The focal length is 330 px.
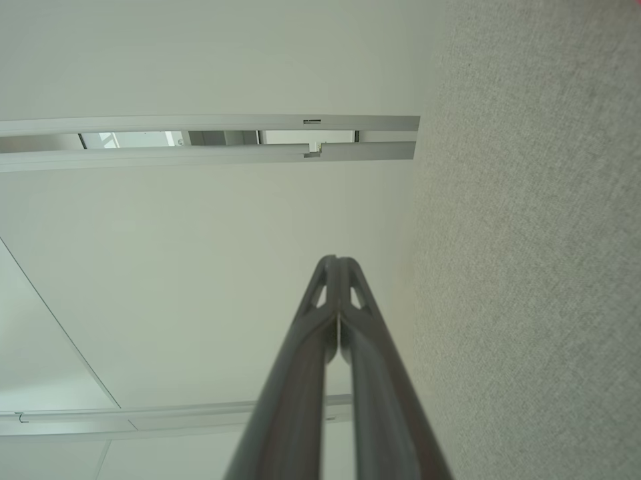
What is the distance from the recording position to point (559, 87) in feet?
0.533

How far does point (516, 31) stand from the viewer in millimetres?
195

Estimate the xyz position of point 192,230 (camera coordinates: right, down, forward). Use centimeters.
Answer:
(-30.0, -2.3, 77.4)

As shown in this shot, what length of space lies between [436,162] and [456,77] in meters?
0.077

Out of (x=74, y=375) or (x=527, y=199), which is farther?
(x=74, y=375)

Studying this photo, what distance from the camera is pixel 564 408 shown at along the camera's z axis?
0.166 meters

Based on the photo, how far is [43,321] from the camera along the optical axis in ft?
2.944

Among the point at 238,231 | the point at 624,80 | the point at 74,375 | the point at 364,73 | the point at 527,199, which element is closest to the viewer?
the point at 624,80

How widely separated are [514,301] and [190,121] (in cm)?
64.3

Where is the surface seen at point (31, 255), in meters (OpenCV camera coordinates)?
(-0.693, 0.036, 0.780)

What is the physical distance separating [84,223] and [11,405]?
0.880 m

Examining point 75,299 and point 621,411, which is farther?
point 75,299

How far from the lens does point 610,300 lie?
0.453 ft

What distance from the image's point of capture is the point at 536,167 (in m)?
0.180

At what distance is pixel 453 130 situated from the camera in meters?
0.283

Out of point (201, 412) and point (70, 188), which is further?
point (201, 412)

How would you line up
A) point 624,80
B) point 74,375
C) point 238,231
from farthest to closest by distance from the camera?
point 74,375, point 238,231, point 624,80

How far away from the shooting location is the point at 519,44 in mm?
192

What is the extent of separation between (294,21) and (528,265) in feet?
1.888

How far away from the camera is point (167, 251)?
2.618 feet

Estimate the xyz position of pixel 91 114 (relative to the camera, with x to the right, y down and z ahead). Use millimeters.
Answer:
(-443, -243, 628)

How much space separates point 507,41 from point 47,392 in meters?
1.478

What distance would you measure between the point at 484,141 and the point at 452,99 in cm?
7.6
